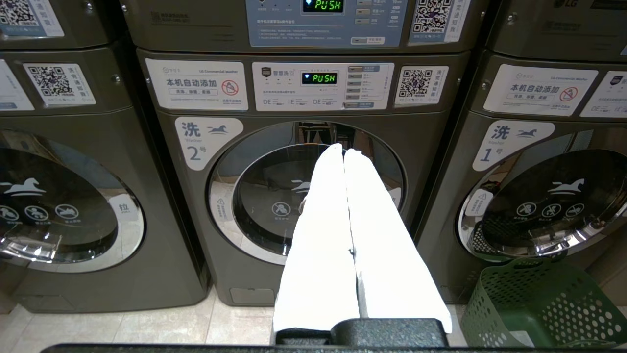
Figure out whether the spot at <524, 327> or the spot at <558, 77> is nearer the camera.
That's the spot at <558, 77>.
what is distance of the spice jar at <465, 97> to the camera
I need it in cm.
I can't see the spice jar here.
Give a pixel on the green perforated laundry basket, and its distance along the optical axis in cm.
<539, 304>, 120.1 centimeters
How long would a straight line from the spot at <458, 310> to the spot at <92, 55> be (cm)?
Best guess: 139.5 centimeters.
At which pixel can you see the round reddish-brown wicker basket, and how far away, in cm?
I can't tell, because I don't see any round reddish-brown wicker basket.
